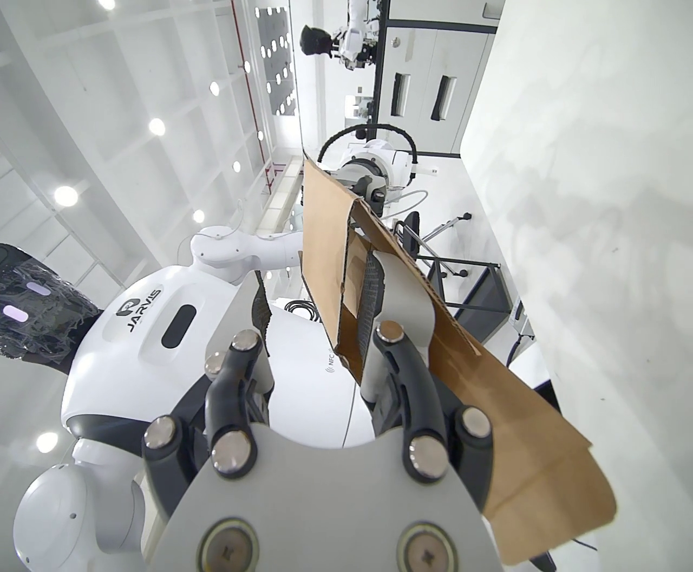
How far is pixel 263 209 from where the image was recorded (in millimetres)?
6217

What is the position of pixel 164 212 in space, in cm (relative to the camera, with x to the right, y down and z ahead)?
(-280.5, -108.2, 421.6)

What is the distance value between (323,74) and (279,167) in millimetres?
2421

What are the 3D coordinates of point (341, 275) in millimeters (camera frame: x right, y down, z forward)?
(2, -1, 120)

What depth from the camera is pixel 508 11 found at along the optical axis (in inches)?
15.44

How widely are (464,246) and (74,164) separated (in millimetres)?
4417

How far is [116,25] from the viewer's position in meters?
3.069

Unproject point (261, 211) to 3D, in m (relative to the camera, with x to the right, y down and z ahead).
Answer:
(-1.779, -1.592, 6.201)

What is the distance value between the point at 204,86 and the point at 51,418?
17.857 feet

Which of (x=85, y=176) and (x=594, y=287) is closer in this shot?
(x=594, y=287)

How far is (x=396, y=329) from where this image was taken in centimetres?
8.4

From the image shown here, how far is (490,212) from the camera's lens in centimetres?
42.7

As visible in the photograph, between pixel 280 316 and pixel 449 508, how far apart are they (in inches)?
16.26

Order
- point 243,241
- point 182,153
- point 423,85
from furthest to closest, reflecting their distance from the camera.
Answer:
1. point 182,153
2. point 423,85
3. point 243,241

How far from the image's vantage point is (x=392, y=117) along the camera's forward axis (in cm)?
83.8

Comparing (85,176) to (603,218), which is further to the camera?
(85,176)

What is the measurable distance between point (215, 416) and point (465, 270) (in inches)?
88.49

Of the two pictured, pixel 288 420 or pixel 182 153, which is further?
pixel 182 153

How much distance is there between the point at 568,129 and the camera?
262 mm

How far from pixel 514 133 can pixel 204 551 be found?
1.694 feet

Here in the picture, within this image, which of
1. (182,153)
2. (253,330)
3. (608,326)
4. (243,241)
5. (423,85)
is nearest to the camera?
(253,330)

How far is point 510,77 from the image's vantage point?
387 millimetres

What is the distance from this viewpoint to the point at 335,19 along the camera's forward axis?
4569 mm
